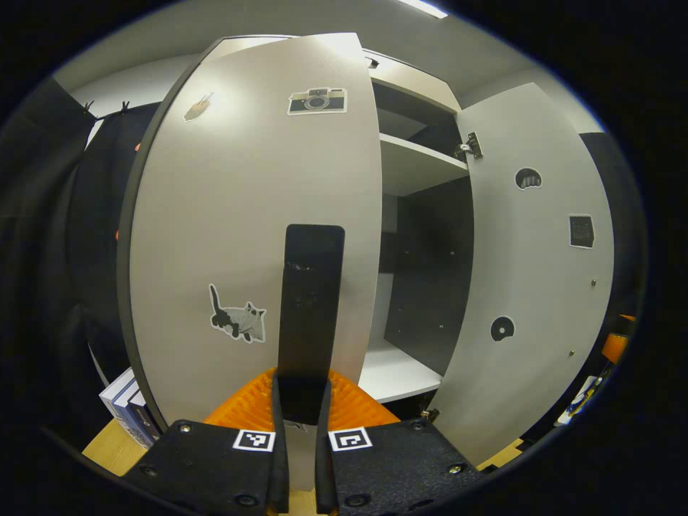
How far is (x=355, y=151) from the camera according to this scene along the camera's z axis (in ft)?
0.51

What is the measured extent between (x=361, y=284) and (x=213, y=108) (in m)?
0.22

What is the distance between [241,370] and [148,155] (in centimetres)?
24.2

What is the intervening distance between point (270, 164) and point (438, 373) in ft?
1.59

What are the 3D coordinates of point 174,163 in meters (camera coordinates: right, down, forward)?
(-0.140, -0.096, 0.142)

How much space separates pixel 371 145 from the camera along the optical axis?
0.15m

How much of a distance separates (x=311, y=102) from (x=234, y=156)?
8.7 centimetres

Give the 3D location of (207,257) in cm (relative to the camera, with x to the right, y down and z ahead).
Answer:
(-9.9, -0.1, 14.6)

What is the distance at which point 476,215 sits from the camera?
1.118 ft

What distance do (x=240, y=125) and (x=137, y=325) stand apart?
226 millimetres

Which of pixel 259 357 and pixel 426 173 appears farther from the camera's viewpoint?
pixel 426 173

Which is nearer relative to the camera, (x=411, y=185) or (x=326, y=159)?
(x=326, y=159)

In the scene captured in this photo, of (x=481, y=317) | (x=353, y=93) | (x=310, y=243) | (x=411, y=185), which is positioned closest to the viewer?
(x=310, y=243)

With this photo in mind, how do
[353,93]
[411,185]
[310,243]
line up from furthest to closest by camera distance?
[411,185] > [353,93] > [310,243]

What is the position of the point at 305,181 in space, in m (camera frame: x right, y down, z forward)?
(-0.025, -0.061, 0.152)

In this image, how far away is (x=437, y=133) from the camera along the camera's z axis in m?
0.40

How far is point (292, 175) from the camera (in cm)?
15.1

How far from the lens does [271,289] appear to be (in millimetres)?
150

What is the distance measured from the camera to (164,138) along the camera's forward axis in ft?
0.46

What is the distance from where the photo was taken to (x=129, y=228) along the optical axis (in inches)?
5.35

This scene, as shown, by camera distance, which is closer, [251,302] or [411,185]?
[251,302]

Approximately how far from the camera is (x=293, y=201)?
15.1cm

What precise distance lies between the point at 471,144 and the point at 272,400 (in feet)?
1.54
